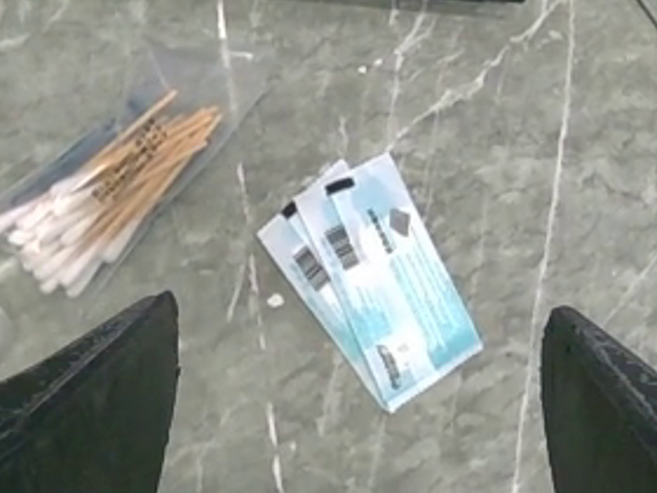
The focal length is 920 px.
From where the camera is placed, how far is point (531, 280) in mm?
463

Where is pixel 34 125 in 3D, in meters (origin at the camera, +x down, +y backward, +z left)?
(-0.047, -0.362, 0.113)

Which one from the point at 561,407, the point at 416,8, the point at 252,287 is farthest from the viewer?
the point at 416,8

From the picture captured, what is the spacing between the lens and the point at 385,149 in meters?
0.437

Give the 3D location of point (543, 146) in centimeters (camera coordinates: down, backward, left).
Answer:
(-5.3, -48.3, -11.5)

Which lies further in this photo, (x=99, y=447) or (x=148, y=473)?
(x=148, y=473)

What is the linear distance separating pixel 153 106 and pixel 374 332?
13.5 centimetres

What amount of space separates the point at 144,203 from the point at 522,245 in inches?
7.81

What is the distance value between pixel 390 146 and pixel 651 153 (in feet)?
0.584

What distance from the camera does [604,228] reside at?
493 mm

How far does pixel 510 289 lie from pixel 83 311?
208mm

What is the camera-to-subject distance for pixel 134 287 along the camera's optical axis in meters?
0.370

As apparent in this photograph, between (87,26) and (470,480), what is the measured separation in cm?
26.1

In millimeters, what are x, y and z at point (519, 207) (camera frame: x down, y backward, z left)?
(-20, -468, -99)

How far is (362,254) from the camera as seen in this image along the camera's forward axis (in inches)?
16.27

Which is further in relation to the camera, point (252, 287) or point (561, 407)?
point (252, 287)

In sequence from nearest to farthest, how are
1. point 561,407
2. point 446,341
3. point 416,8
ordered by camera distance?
1. point 561,407
2. point 446,341
3. point 416,8

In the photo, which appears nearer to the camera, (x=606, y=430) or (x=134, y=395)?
(x=606, y=430)

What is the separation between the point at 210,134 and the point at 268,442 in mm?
129

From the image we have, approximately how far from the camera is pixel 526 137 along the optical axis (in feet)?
1.572

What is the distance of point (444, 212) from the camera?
1.462 feet

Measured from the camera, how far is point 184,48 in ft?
1.302

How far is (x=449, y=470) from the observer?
421mm
